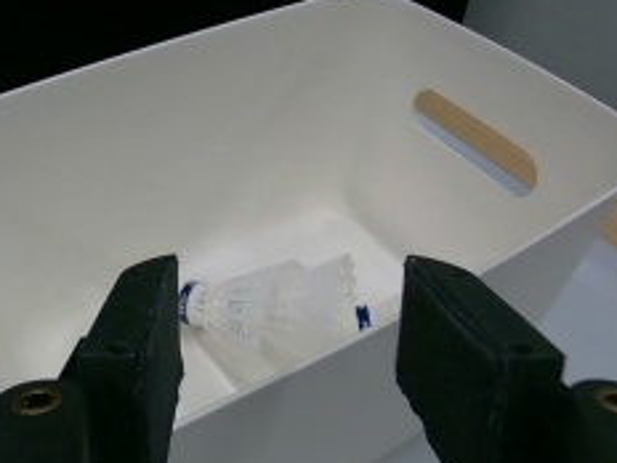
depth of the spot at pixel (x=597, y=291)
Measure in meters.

~0.370m

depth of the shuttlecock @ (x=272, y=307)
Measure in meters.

~0.297m

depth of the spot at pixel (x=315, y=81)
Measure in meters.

~0.338m

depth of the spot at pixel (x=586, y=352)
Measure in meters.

~0.338m

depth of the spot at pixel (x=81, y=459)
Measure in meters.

~0.055m

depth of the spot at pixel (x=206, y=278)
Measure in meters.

~0.357m

